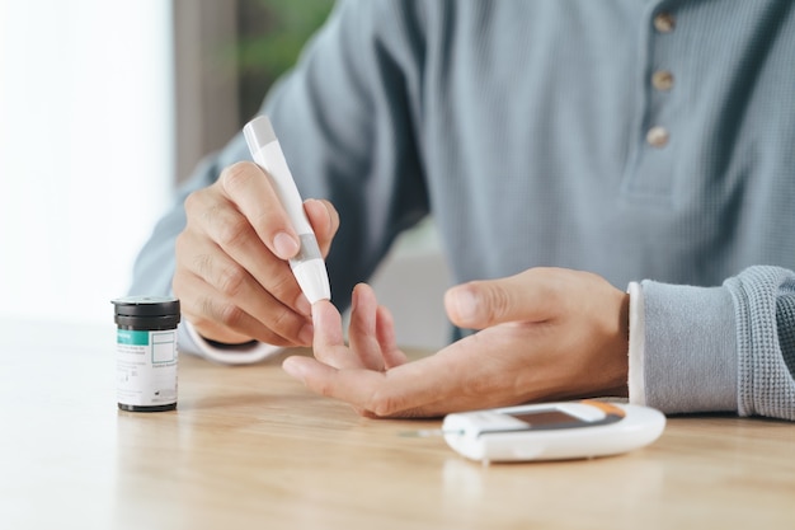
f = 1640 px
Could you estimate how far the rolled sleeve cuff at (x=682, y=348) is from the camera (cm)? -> 81.3 centimeters
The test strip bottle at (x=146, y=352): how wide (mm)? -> 31 millimeters
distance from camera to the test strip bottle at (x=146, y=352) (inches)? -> 32.3 inches
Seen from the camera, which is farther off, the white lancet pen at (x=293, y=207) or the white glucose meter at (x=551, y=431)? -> The white lancet pen
